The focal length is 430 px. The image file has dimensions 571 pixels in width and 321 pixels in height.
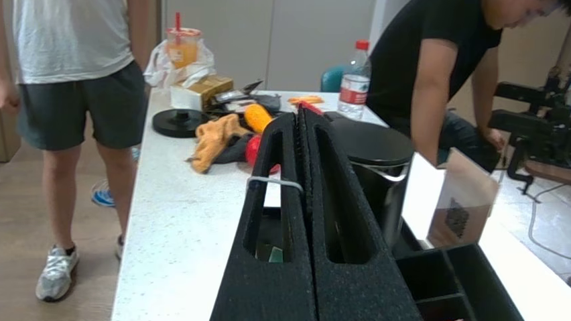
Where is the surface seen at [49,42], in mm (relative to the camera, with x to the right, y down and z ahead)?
(-687, -343, 1198)

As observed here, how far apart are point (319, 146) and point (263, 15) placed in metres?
2.155

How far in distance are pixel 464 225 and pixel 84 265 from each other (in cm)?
157.9

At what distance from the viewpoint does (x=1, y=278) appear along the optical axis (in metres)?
1.590

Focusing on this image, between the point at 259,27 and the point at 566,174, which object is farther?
the point at 259,27

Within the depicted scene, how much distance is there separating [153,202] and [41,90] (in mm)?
823

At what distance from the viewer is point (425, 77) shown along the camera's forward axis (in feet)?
4.057

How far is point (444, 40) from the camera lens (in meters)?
1.219

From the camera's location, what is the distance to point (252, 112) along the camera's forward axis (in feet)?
3.143

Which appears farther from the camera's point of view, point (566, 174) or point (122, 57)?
point (122, 57)

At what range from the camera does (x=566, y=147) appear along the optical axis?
1072 mm

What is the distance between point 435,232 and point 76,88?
114.4 cm

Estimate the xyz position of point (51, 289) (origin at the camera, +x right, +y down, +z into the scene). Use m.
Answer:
(-0.839, 0.459, 1.512)

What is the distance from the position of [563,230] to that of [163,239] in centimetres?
220.0

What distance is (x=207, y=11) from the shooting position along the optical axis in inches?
81.87

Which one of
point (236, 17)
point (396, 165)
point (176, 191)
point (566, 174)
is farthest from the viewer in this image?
point (236, 17)

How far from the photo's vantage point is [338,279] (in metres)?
0.076

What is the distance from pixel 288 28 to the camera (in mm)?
2191

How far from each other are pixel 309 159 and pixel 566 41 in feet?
9.779

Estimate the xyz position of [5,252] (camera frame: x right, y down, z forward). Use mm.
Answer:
(-1154, 377, 1719)

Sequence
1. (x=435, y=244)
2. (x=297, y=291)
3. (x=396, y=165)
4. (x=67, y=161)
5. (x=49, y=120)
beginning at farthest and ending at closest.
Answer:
(x=67, y=161) → (x=49, y=120) → (x=435, y=244) → (x=396, y=165) → (x=297, y=291)

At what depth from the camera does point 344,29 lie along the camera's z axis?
225.0 cm
